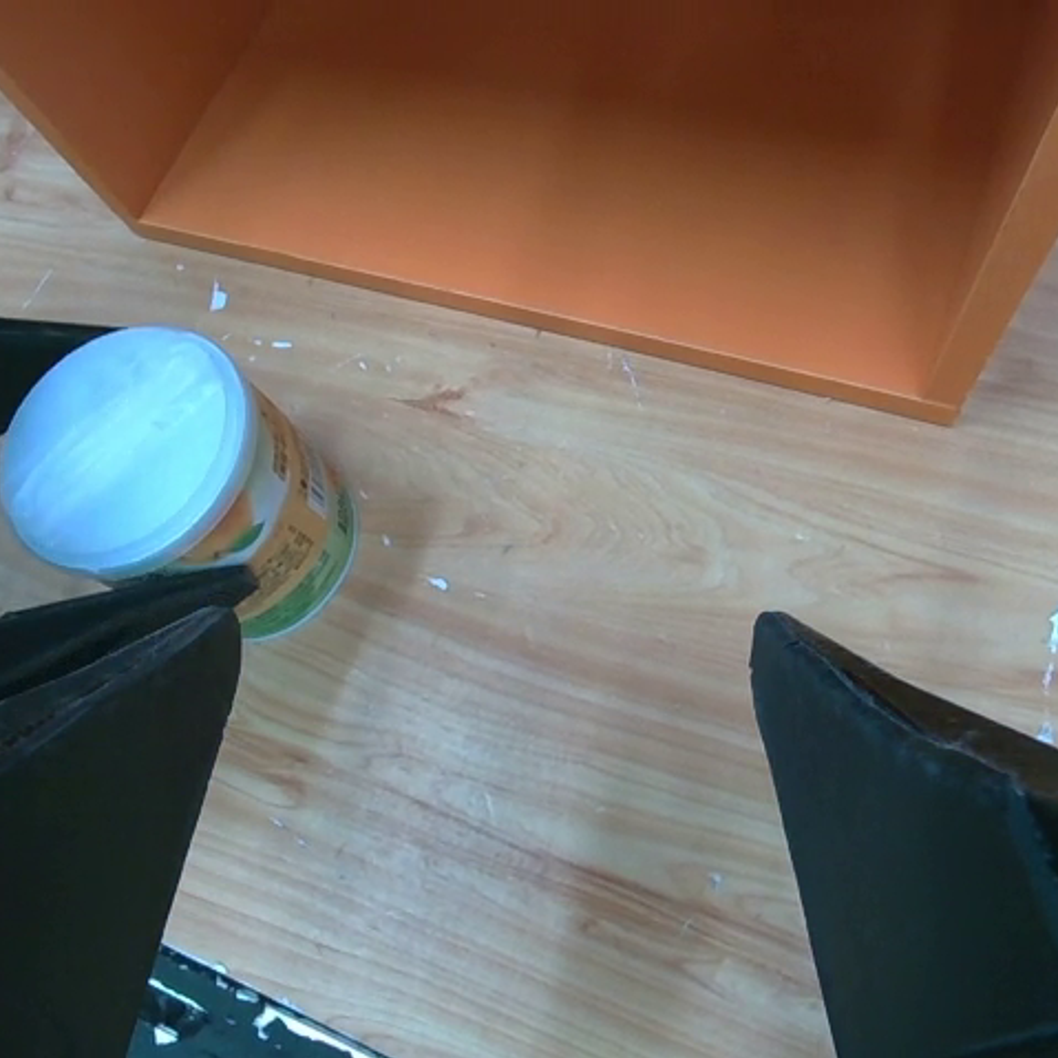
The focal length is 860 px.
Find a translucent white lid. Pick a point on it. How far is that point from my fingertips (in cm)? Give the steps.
Where the fingertips would meet: pixel (490, 637), depth ≈ 14.9 cm
Translucent white lid: pixel (129, 447), depth ≈ 23.4 cm
Forward = object depth - fingertip depth = 23.4 - 14.9 = 8.5 cm
Right of the fingertips ≈ -10.3 cm
Down from the fingertips ≈ -4.1 cm
Distance = sqrt(forward^2 + right^2 + down^2) = sqrt(8.5^2 + (-10.3)^2 + (-4.1)^2) = 14.0 cm
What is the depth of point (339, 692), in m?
0.287
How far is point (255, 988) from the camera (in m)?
0.259
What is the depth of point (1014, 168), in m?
0.203
